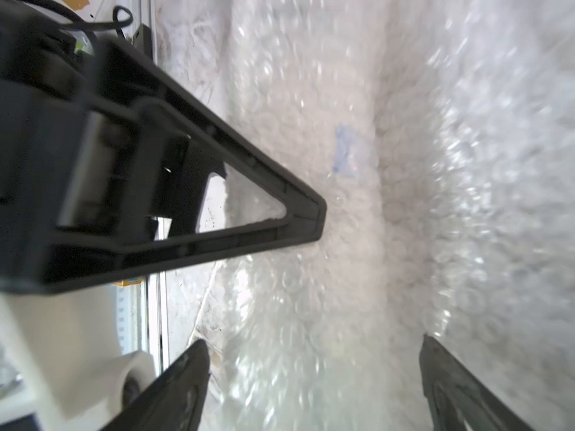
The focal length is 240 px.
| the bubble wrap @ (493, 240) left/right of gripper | Right. |
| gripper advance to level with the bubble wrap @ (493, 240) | 2.6 cm. |
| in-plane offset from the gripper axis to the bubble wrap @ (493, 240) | 7.6 cm right, 3.2 cm up. |
